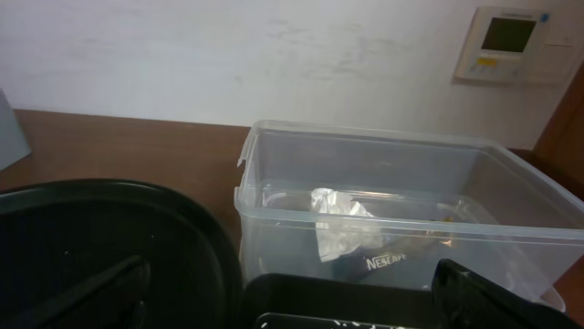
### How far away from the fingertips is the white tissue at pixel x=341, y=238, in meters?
Approx. 0.149 meters.

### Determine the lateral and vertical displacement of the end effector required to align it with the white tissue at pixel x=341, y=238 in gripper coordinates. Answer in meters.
Right by 0.041 meters and down by 0.080 meters.

